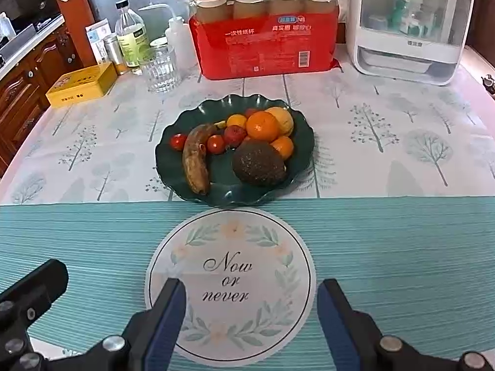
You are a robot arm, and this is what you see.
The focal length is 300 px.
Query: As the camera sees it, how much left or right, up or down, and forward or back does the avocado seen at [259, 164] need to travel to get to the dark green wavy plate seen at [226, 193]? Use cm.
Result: 4.4 cm to the left; 3.5 cm down; 3.4 cm forward.
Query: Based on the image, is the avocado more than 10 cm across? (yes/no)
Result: No.
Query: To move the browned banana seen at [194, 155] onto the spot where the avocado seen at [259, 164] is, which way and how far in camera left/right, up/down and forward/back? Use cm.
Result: 9.1 cm to the right; 1.9 cm down; 4.1 cm back.
